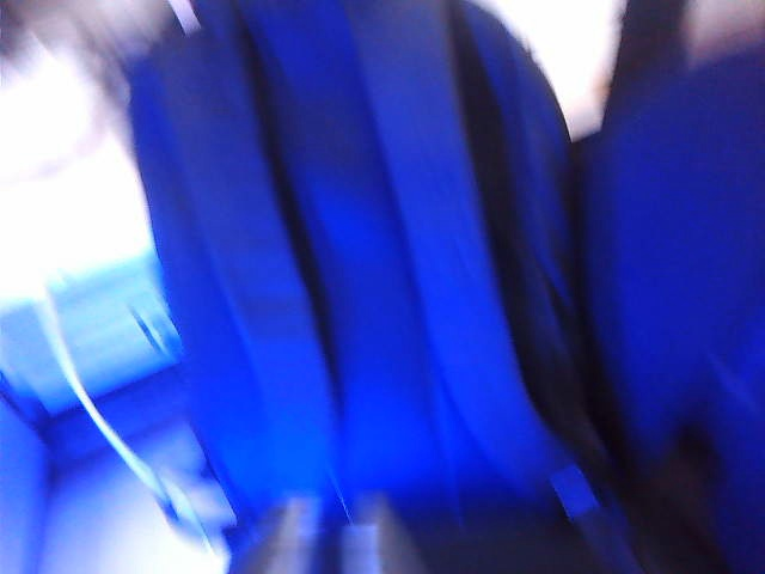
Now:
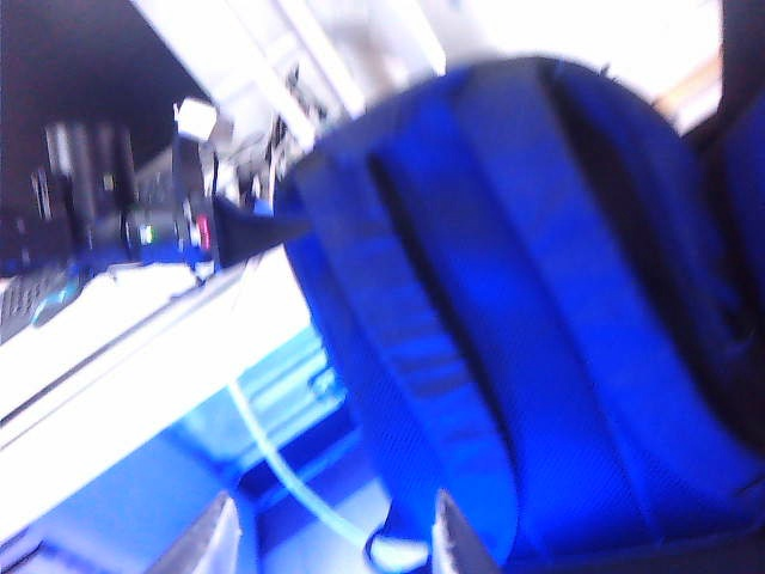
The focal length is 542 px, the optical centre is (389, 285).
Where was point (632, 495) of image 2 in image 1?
[444, 470]
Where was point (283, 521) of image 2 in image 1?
[81, 475]
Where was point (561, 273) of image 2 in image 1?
[422, 222]
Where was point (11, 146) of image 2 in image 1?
out of view
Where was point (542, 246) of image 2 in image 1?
[409, 189]
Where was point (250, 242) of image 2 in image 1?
moved
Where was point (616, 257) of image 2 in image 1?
[478, 217]
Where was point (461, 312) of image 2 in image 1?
[312, 247]
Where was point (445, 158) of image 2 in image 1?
[327, 66]
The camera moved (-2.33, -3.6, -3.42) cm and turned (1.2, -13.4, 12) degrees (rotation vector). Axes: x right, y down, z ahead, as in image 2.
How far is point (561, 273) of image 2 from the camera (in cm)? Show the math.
Match in image 1: (422, 222)
Lens distortion: small
Without the rotation = (422, 222) rotated by (-1.2, 13.4, -12) degrees = (539, 212)
Disparity in y = 212 - 273 = -61 px
Pixels from centre = 212 - 285 = -73 px
Depth = (focal length · move down - pixels from centre · move ahead) / disparity = (542 · (-3.6) - (-73) · (-3.42)) / (-61) = (-1951.2 - 249.66) / (-61) = -2200.86 / (-61) = 36.1 cm
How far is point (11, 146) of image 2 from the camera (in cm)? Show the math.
Match in image 1: out of view, so can't triangulate
Depth ≈ 87.1 cm
